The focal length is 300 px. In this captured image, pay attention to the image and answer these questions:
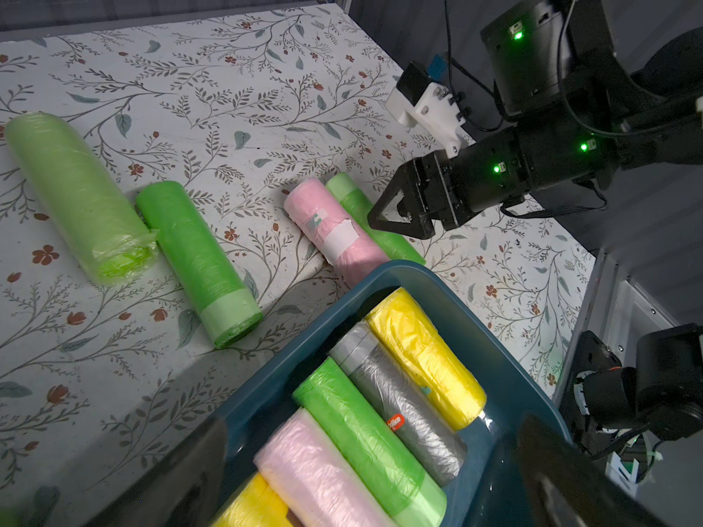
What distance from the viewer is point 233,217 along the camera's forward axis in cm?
33.0

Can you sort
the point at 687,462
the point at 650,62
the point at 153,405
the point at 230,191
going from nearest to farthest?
the point at 650,62 < the point at 153,405 < the point at 230,191 < the point at 687,462

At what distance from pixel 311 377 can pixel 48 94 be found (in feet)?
1.251

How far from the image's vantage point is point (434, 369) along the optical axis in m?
0.276

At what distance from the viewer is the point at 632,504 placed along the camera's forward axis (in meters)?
0.058

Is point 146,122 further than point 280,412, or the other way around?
point 146,122

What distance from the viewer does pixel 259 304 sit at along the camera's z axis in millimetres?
299

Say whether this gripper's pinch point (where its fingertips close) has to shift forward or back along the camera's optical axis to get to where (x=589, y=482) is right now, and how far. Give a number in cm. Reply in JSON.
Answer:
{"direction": "back", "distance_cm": 3.2}

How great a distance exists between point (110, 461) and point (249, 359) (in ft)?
0.351

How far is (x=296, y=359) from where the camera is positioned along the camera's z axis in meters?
0.248

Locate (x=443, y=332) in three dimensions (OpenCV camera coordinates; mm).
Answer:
(99, 68, 307)

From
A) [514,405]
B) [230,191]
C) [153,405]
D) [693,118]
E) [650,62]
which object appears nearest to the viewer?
[693,118]

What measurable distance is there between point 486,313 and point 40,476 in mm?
429

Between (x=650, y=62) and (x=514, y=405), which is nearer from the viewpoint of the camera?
(x=650, y=62)

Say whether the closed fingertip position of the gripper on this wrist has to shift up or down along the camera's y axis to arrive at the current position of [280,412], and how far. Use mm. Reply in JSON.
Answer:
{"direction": "down", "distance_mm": 70}

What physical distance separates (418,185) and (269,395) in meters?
0.213

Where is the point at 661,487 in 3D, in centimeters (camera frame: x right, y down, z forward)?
(39.9, 27.0, 35.4)

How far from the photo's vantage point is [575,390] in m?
0.364

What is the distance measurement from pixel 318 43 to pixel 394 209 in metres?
0.386

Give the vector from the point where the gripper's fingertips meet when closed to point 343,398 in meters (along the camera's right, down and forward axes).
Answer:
(-0.012, 0.053, 0.147)

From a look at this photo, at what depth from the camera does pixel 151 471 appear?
75 millimetres

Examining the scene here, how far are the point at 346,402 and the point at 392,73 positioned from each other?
55.4 centimetres

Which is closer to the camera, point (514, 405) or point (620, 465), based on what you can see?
point (514, 405)

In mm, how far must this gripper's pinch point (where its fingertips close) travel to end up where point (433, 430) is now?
192

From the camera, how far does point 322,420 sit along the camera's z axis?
236mm

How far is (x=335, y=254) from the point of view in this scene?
1.017 feet

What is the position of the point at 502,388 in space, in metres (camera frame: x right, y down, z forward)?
(0.156, 0.121, 0.295)
